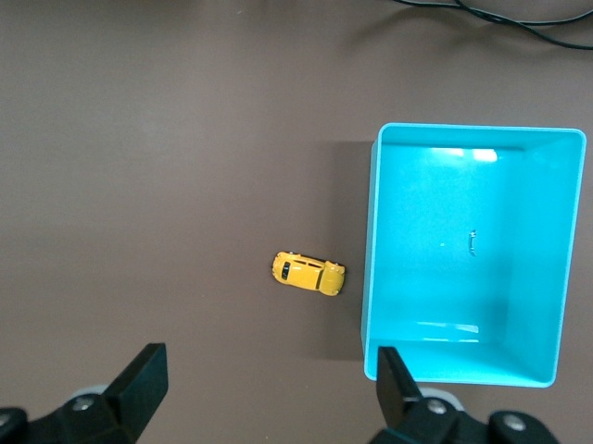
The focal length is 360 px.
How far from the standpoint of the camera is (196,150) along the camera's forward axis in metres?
0.527

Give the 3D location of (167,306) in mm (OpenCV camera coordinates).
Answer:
(-204, 129, 555)

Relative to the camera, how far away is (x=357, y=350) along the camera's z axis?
1.816ft

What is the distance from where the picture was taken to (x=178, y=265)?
1.794 feet

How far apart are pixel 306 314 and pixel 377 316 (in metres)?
0.109

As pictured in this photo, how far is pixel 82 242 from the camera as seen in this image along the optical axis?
0.548m

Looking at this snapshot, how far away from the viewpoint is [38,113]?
1.731 ft

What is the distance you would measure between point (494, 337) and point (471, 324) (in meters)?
0.039

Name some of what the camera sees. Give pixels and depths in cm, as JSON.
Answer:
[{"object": "turquoise bin", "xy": [370, 260], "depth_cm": 45.2}, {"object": "yellow beetle car", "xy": [309, 274], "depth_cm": 50.9}]

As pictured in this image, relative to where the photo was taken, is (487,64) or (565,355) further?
(565,355)

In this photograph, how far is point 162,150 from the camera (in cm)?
52.8

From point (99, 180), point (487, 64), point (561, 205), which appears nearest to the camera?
point (561, 205)

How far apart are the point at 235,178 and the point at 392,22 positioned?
1.027 feet

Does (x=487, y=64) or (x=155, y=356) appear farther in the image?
(x=487, y=64)

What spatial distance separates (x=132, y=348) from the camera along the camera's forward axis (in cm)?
56.4

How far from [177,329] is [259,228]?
0.207 meters

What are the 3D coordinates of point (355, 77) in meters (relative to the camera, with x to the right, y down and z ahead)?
(0.081, -0.208, 0.509)

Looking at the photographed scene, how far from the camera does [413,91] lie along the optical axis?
508 millimetres
